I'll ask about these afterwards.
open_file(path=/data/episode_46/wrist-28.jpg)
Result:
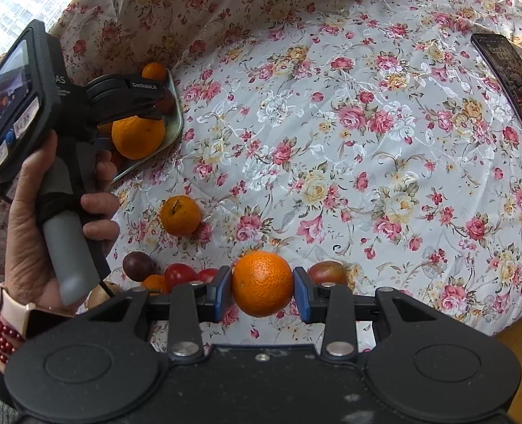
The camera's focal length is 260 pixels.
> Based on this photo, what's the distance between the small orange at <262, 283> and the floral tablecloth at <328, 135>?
183 millimetres.
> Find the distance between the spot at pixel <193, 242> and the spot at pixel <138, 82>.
169 millimetres.
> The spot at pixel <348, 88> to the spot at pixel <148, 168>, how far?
255 millimetres.
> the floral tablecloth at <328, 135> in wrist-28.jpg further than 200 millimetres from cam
Yes.
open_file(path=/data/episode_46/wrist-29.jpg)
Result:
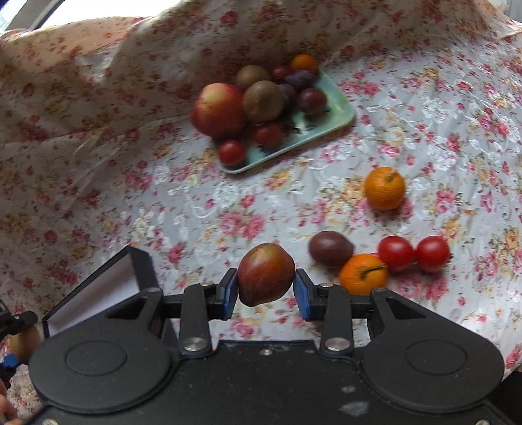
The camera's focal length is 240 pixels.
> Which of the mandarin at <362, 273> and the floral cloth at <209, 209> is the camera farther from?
The floral cloth.
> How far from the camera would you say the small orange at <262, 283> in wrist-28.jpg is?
119 millimetres.
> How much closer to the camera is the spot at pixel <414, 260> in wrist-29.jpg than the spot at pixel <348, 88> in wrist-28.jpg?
67 millimetres.
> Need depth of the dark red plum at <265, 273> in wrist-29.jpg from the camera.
120 millimetres.
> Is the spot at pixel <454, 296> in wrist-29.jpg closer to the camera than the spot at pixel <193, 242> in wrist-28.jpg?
Yes.
